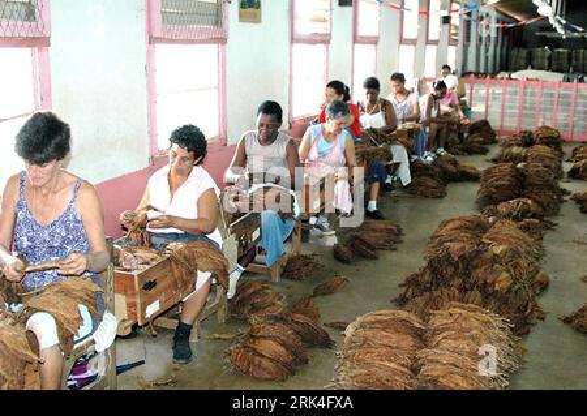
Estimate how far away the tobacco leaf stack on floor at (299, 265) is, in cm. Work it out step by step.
Endpoints: (283, 267), (322, 267)
True size ≈ 36.6 cm
Size in the image = 322 - 283 = 39 px
Focal length ≈ 670 px
Distance from the camera = focal length * true size / size in the image = 670 * 36.6 / 39 = 628.8 cm
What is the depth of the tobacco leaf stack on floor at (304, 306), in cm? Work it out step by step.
Endpoints: (291, 309), (319, 309)
True size ≈ 21.5 cm
Size in the image = 319 - 291 = 28 px
Distance from the camera = focal length * true size / size in the image = 670 * 21.5 / 28 = 514.5 cm
